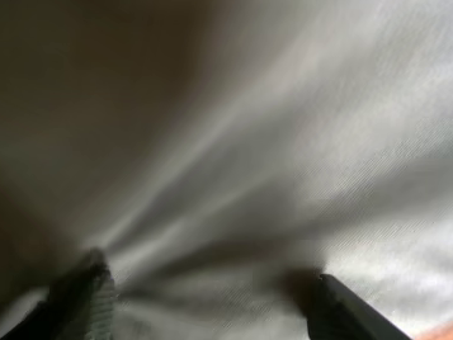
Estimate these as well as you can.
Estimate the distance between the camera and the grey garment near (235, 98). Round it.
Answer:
4in
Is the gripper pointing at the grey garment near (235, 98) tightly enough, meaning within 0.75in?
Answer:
nope
